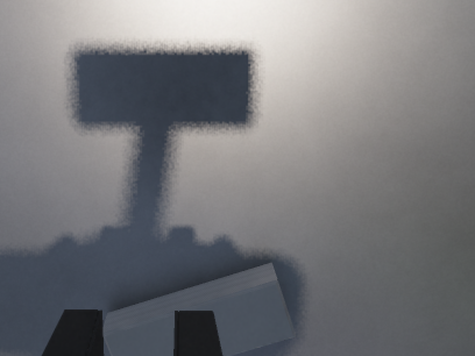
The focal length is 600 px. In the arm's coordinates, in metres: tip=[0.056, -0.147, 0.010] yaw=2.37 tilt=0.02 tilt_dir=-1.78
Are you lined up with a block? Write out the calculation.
Block: at (236, 314)
Going straight down, the gripper lands at: (159, 209)
Gap right in the image ~ 0.030 m
Gap up in the image ~ -0.035 m
Image right, in the arm's axes = (cos(yaw), sin(yaw)) = (cos(2.37), sin(2.37)) = (-0.717, 0.697)
Image up, in the arm's axes = (-sin(yaw), cos(yaw)) = (-0.697, -0.717)
Move = gap right * image right + gap up * image up = 0.030 * (-0.717, 0.697) + (-0.035) * (-0.697, -0.717) = (0.003, 0.046) m
Goal = tip + move = (0.056, -0.147) + (0.003, 0.046) = (0.059, -0.101) m
Length of the move = sqrt(0.003**2 + 0.046**2) = 0.046 m
Lined up (within 0.02 m)? 0.046 >= 0.02, so no
